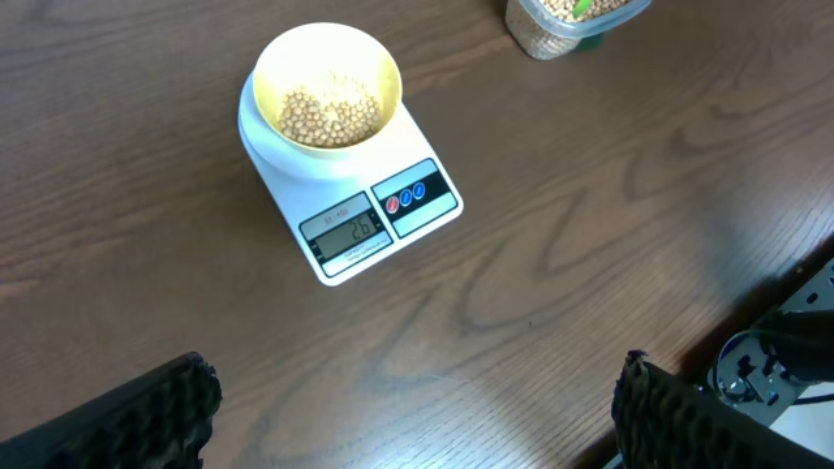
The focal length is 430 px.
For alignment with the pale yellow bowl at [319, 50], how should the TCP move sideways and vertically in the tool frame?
Move the gripper 3.5 inches left and 2.2 inches up.
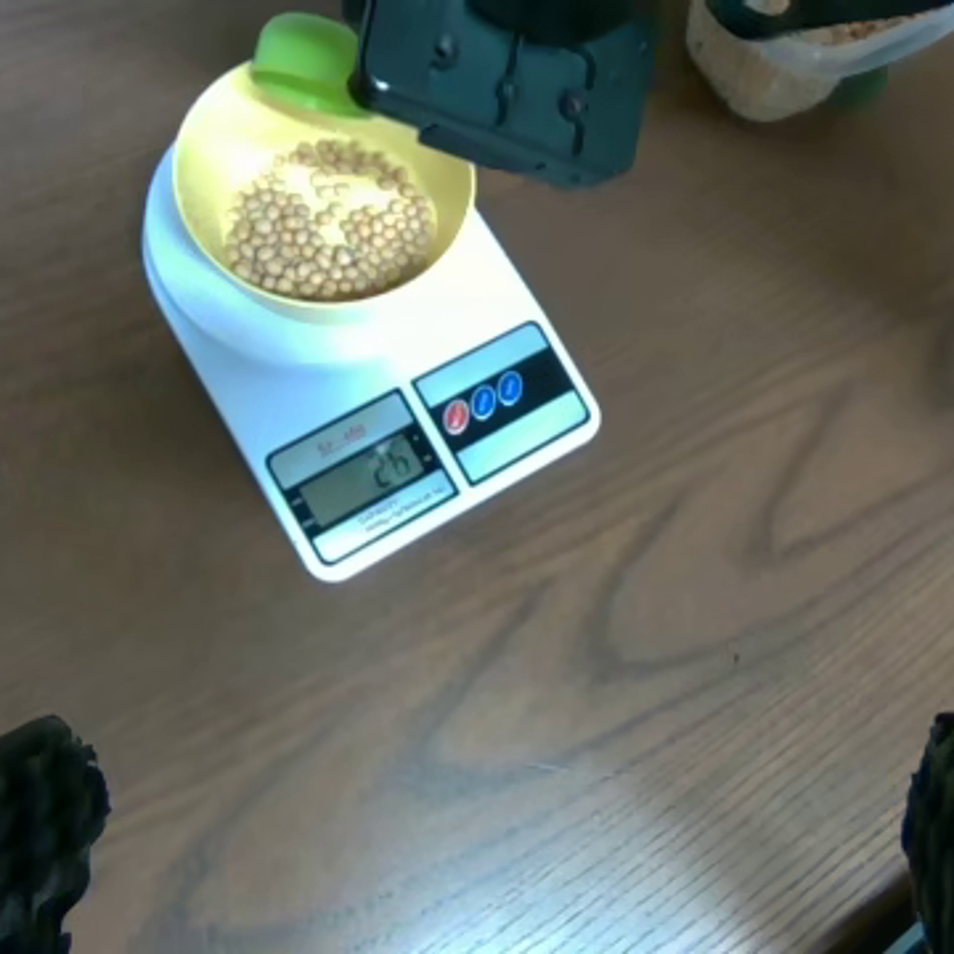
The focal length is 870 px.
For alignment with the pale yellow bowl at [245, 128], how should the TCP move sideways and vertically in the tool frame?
Move the gripper 4.5 inches left and 1.8 inches up.
